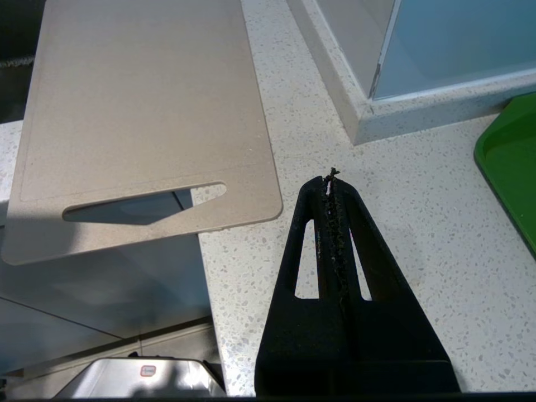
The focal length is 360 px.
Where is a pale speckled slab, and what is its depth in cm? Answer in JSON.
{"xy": [508, 334], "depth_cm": 28.0}
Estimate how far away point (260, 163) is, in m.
0.35
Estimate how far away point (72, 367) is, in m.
1.03
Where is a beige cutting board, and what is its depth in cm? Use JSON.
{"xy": [144, 118], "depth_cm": 37.8}
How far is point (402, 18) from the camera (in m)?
0.27
